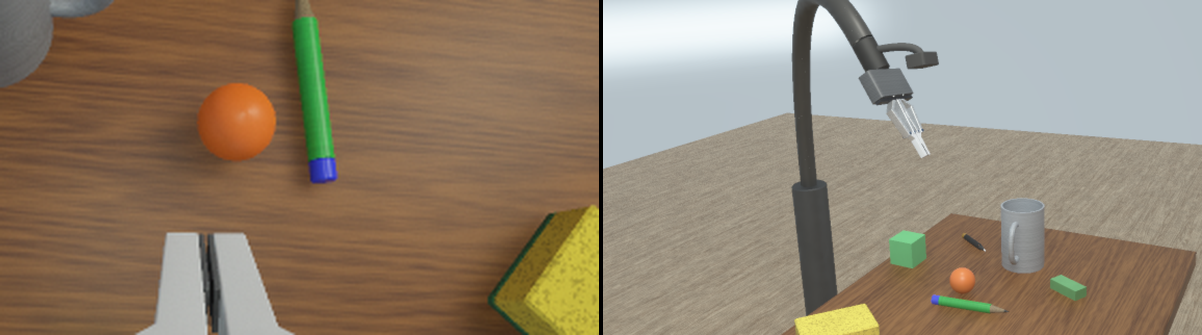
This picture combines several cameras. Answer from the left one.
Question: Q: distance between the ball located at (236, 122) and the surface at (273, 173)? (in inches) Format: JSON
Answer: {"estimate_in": 2.2}

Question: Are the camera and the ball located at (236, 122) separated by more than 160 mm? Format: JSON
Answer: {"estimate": true}

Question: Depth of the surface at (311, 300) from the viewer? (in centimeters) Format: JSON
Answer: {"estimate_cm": 37.6}

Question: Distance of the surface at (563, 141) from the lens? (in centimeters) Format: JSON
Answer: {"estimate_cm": 45.0}

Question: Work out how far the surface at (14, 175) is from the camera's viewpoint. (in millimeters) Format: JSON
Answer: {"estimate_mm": 334}

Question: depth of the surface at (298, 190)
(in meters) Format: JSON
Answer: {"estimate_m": 0.386}

